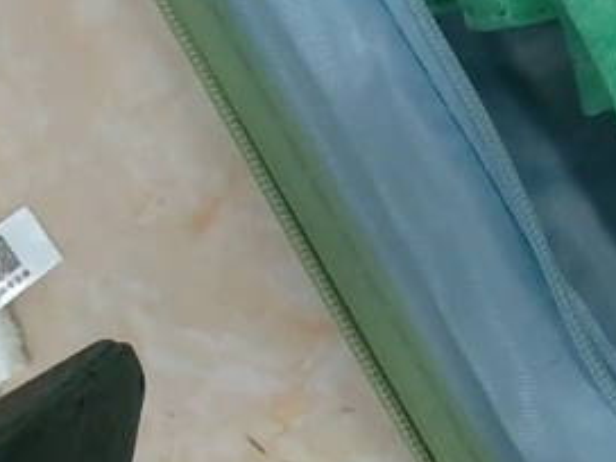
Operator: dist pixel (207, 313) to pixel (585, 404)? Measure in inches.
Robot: About 7.0 inches, straight-line.
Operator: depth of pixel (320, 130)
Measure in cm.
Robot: 21.7 centimeters, roughly.
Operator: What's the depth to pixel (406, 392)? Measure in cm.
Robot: I'd say 19.8 centimeters.
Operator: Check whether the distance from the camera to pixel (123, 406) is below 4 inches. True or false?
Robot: false
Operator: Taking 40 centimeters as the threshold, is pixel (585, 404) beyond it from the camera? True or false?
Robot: false
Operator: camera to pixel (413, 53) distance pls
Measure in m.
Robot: 0.213 meters from the camera.
